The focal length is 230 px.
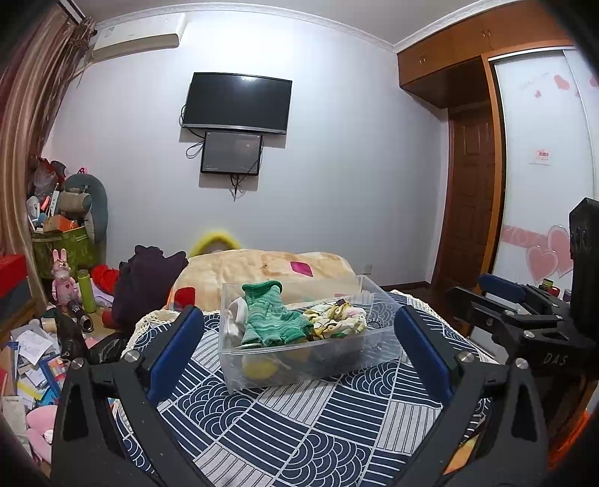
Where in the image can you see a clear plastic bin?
[300,367]

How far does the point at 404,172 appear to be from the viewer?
75.21 inches

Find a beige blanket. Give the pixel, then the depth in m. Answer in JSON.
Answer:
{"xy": [262, 266], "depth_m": 0.848}

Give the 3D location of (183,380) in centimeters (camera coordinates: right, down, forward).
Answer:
(-15.3, 18.0, 23.4)

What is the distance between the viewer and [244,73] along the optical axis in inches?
52.14

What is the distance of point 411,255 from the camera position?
7.130ft

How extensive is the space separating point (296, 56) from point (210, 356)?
6.491 feet

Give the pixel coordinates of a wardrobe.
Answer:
(539, 169)

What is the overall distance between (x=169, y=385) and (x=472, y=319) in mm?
168

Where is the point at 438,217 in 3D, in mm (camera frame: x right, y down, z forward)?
(1489, -271, 2152)

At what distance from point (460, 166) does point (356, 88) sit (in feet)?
4.227

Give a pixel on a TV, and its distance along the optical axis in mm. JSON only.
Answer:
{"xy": [236, 103], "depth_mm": 1320}

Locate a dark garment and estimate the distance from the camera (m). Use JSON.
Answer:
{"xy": [146, 281], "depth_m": 0.630}

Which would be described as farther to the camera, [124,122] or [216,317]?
[124,122]

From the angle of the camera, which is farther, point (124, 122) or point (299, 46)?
point (299, 46)

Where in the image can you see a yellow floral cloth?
[337, 318]

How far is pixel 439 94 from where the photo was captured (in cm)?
159.0

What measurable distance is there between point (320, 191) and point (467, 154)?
1572 millimetres

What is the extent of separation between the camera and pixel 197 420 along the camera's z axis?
0.180 m

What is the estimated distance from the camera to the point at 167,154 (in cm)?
131.9

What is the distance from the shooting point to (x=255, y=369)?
0.227m

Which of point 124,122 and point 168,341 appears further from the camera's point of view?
point 124,122

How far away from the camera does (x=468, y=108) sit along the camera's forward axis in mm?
1552
